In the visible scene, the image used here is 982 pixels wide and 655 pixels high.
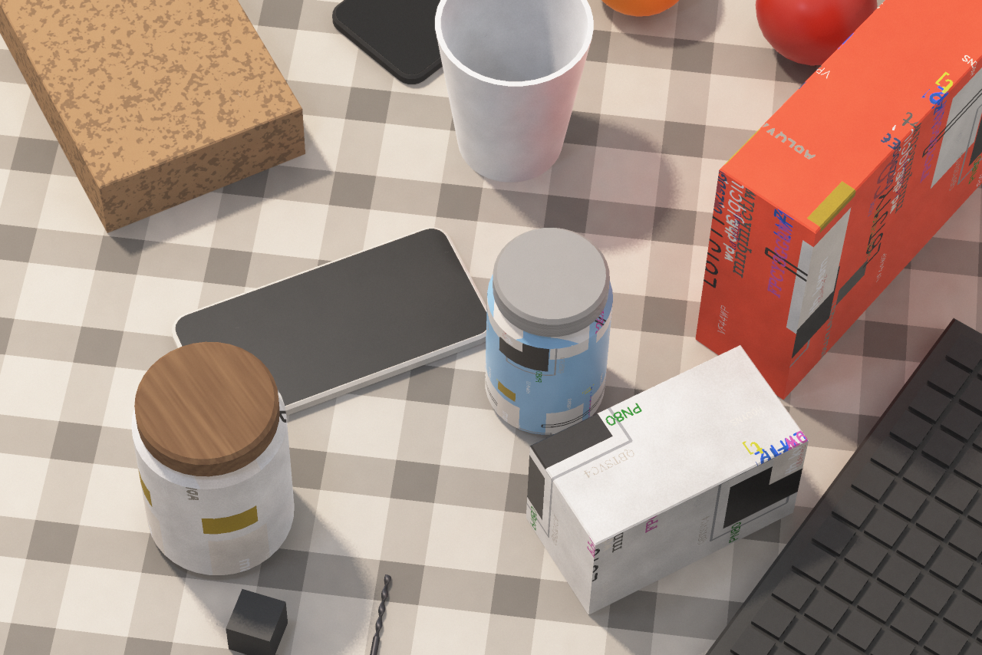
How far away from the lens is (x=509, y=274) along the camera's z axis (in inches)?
55.80

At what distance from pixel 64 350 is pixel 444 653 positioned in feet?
0.874

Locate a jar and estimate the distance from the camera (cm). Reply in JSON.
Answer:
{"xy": [548, 330], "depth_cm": 140.9}

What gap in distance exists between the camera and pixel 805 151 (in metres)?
1.403

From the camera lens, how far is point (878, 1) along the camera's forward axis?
65.10 inches

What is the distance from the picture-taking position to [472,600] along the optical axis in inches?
56.76

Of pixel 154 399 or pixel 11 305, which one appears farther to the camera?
pixel 11 305

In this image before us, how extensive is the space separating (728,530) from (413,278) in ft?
0.736

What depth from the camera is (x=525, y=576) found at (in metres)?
1.450

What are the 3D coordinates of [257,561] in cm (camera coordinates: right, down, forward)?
(-11.7, 11.7, 144.0)

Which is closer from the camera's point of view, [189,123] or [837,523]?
[837,523]

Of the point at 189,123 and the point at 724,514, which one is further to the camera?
the point at 189,123

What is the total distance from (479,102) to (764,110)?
187mm

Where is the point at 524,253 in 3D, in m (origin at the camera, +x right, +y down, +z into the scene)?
(0.016, -0.037, 1.424)

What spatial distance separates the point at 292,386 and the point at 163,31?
22.3cm

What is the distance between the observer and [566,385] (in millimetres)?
1449

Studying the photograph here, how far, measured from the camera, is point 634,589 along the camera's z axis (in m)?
1.442

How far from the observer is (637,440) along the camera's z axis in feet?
4.617
